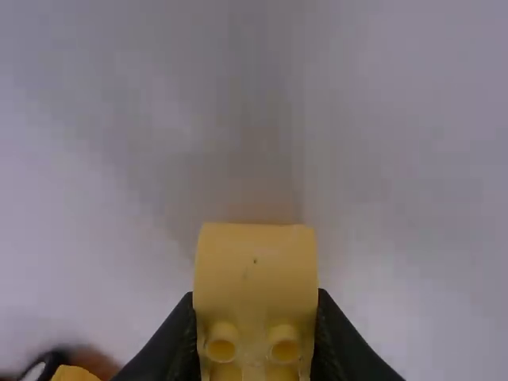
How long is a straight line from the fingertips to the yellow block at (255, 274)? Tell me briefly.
Estimated at 0.021 m.

